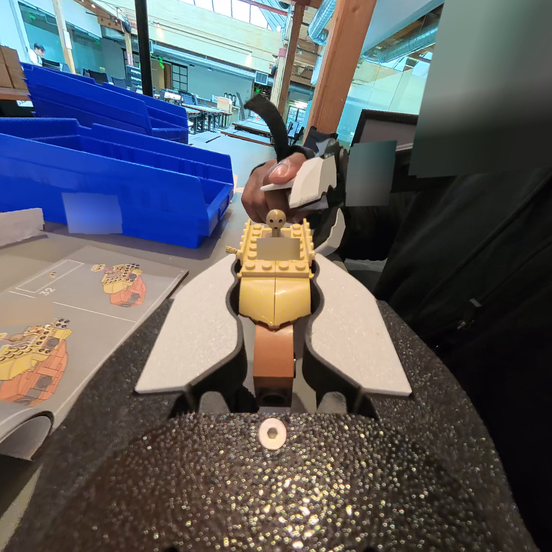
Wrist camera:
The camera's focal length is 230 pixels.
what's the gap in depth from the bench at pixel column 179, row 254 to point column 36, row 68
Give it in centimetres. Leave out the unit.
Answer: 18.5
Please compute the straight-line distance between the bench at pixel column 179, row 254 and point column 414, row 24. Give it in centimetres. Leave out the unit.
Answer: 538.1
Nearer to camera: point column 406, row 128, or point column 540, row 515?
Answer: point column 540, row 515
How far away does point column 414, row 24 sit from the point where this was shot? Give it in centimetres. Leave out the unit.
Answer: 348.0
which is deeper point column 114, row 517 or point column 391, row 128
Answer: point column 391, row 128
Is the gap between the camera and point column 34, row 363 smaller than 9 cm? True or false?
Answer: False
